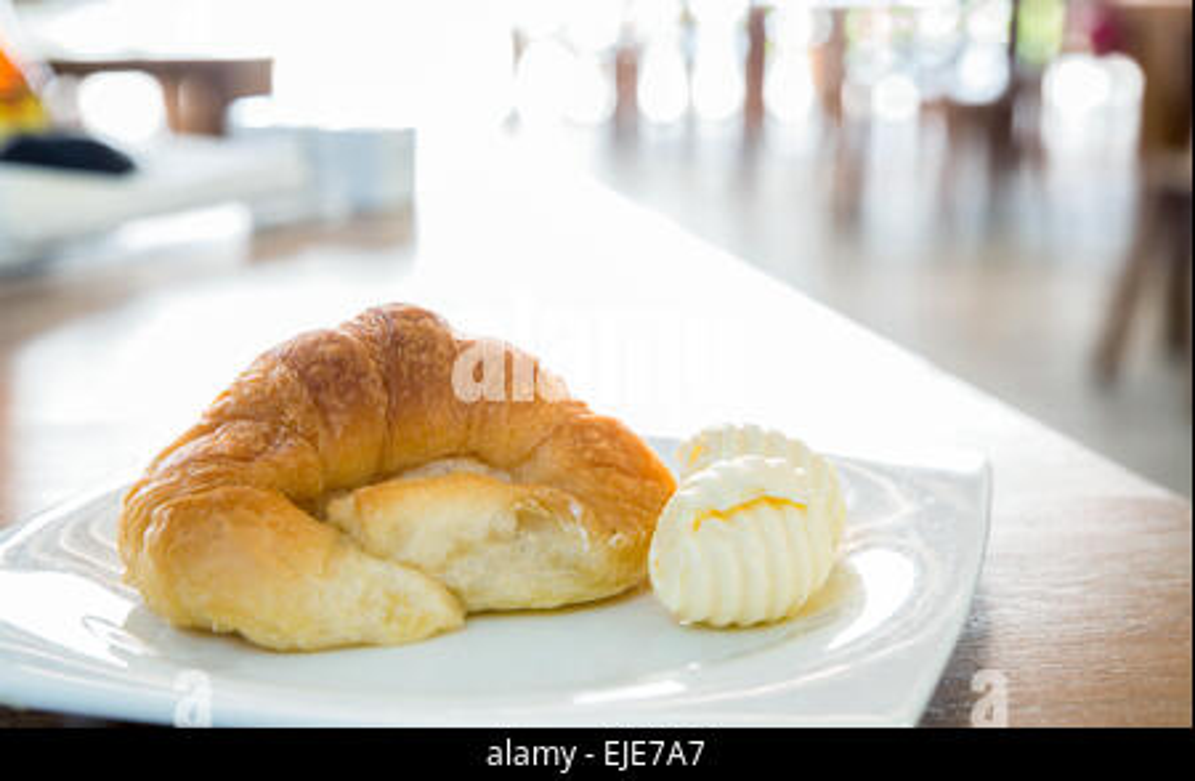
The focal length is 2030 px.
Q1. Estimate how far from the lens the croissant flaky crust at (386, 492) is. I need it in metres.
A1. Approximately 0.465 m.

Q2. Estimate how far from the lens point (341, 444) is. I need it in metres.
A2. Approximately 0.469 m.

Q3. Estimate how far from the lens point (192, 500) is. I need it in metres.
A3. Approximately 0.459 m.

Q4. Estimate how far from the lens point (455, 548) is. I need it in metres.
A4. Approximately 0.465 m.

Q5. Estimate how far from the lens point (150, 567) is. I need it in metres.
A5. Approximately 0.459 m.

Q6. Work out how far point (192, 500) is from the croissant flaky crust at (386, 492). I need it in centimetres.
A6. Around 4.4 cm.

